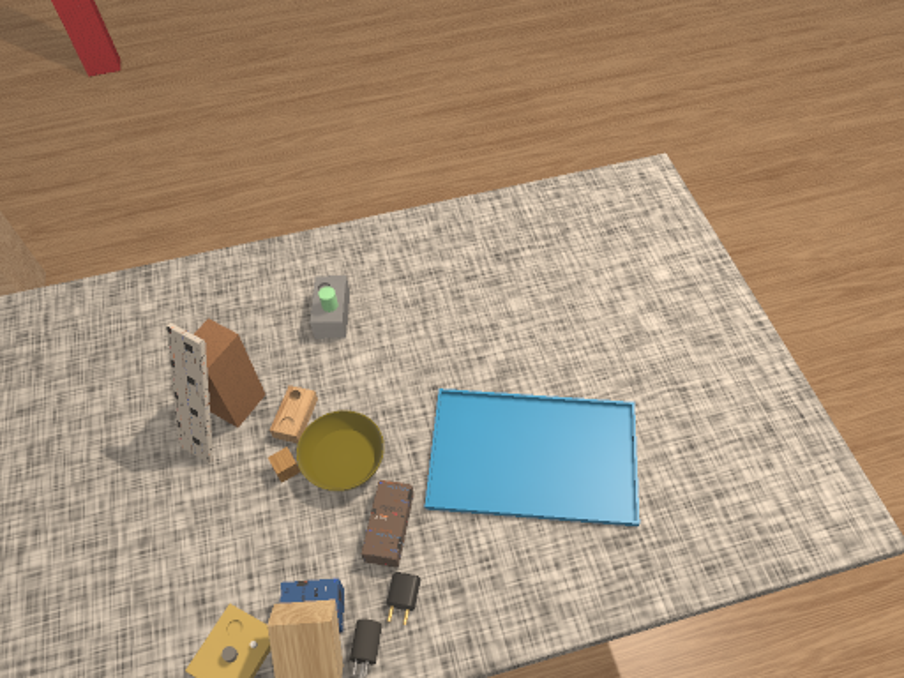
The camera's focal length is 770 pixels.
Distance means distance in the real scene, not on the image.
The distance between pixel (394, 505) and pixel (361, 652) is 177 millimeters.
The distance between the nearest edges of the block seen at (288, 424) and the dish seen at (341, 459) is 11 millimeters.
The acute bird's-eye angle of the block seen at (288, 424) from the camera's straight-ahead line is 17 deg.
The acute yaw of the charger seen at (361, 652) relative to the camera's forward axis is 9 deg.
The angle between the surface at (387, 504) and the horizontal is 0 deg.
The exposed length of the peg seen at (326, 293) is 30 millimeters.
